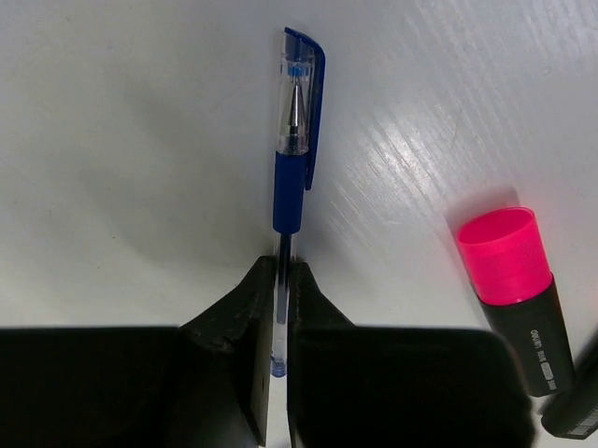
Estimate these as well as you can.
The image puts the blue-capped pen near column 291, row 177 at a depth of 0.12m.
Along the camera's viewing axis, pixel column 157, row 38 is 0.11m out.
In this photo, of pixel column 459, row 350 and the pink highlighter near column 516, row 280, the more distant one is the pink highlighter near column 516, row 280.
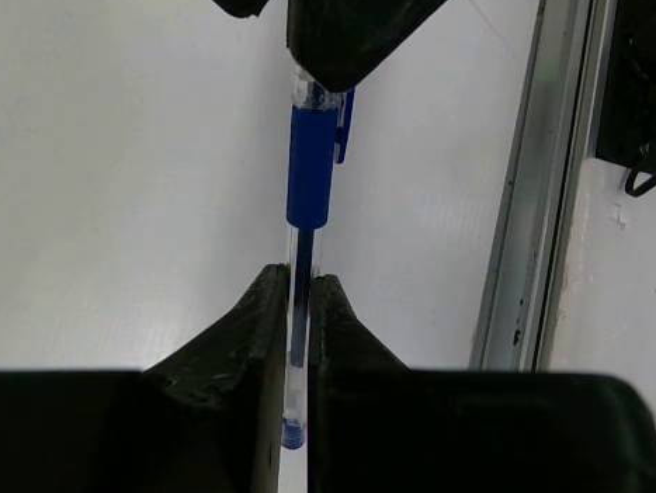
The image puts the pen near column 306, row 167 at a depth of 0.13m.
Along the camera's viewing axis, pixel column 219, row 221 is 0.38m out.
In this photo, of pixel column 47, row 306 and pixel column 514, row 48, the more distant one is pixel column 514, row 48.
